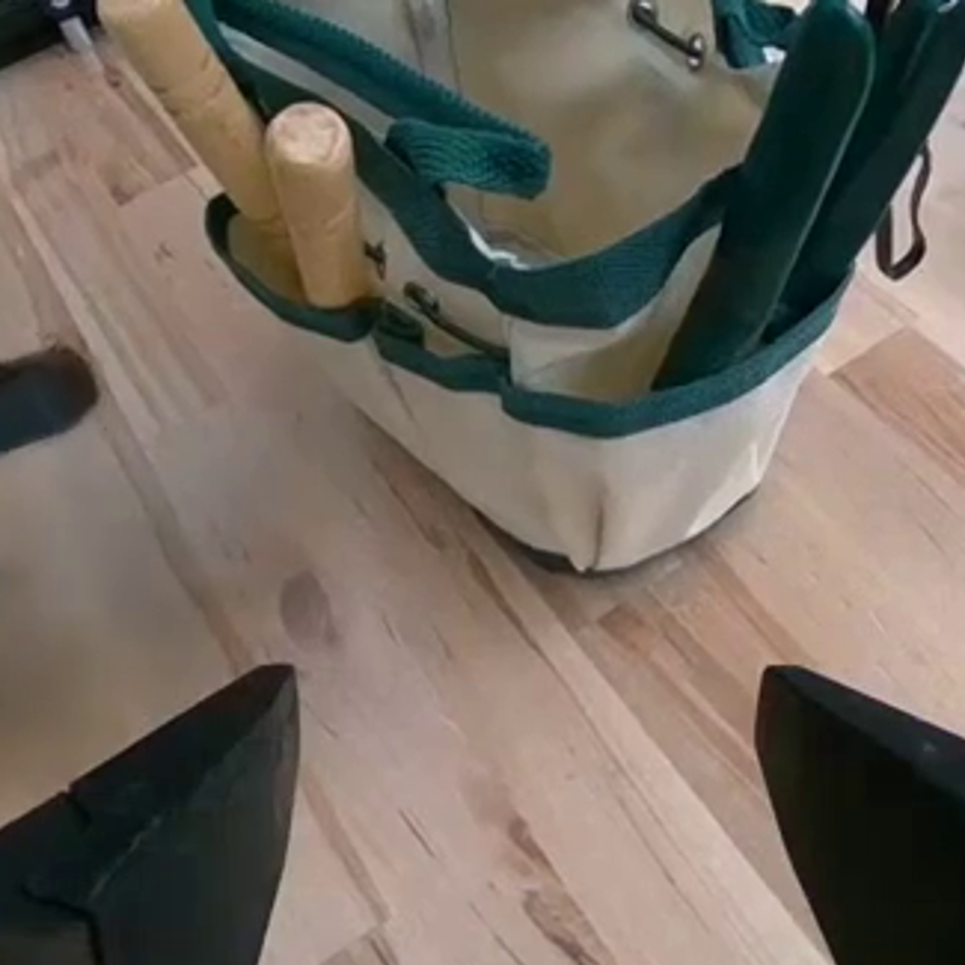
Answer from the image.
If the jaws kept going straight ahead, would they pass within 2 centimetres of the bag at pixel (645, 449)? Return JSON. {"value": false}
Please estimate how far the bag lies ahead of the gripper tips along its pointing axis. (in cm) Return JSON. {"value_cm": 13.1}
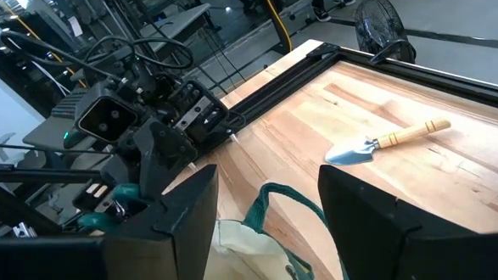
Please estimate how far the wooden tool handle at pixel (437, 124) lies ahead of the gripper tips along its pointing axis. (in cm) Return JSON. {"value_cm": 26.0}
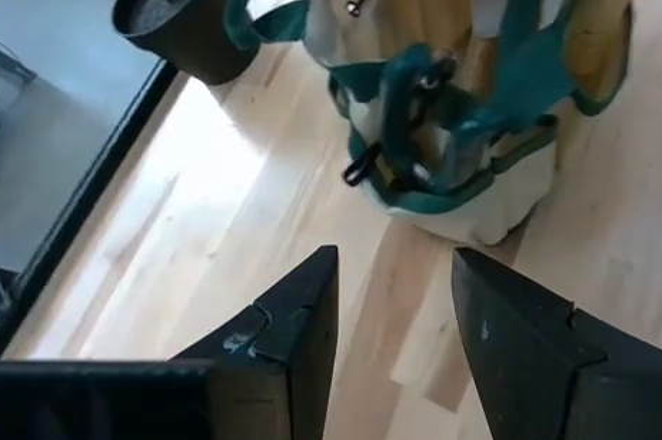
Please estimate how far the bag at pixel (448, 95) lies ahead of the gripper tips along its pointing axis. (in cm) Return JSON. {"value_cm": 7.3}
